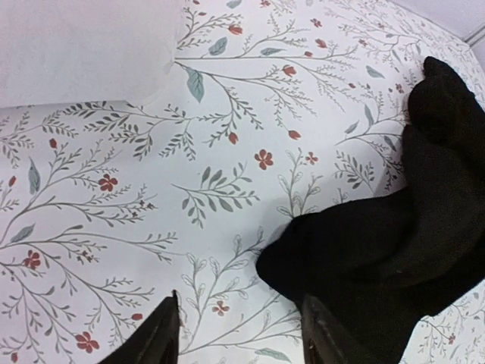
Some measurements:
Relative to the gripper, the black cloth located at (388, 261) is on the right.
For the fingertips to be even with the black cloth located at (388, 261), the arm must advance 7.0 cm.
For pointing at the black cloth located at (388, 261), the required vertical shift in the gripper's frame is down.
